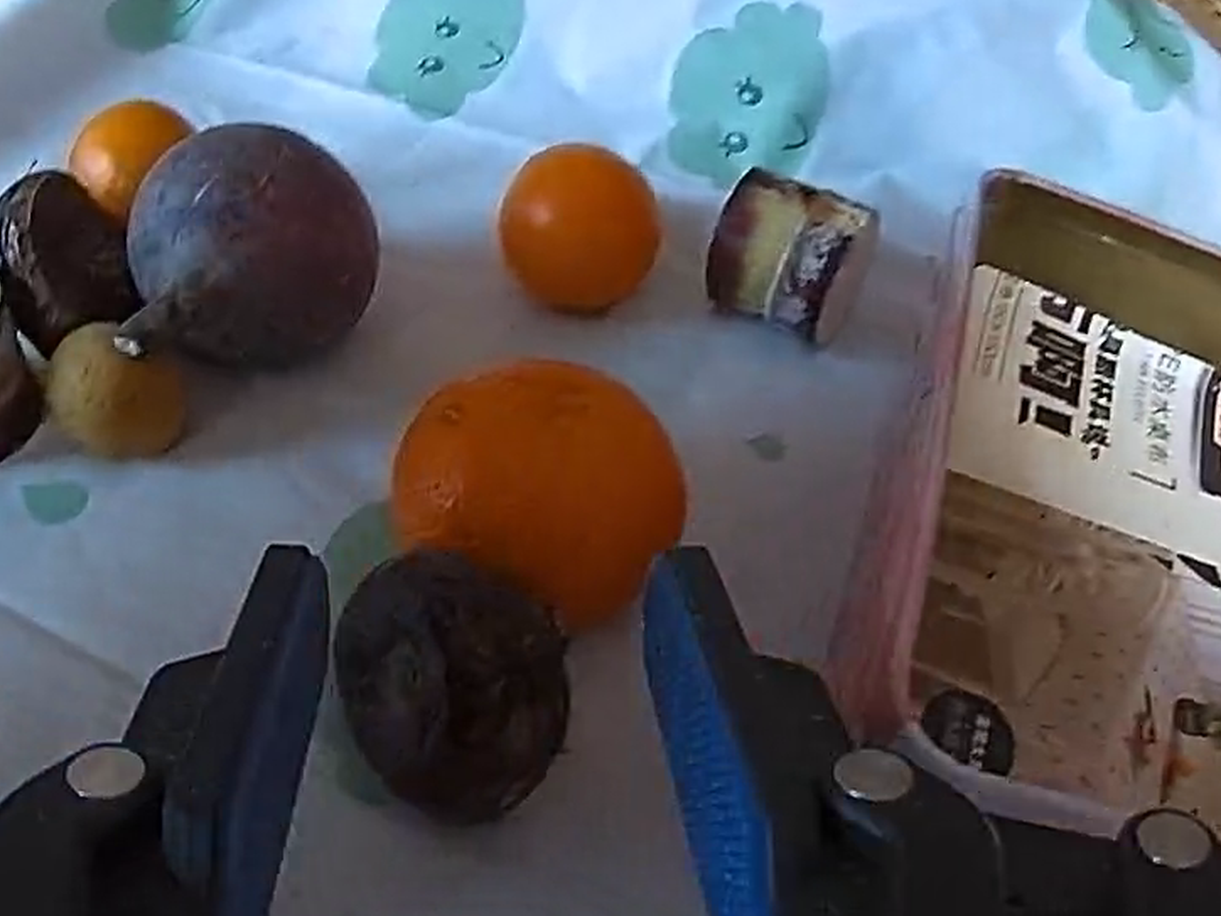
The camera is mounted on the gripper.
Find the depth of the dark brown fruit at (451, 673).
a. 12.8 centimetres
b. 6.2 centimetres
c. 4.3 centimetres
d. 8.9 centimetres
a.
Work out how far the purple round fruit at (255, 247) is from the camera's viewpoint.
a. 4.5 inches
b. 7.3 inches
b.
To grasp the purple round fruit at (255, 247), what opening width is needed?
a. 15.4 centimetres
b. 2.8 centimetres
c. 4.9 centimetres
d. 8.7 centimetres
c.
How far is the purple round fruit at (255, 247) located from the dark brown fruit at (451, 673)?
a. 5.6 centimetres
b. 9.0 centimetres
b.
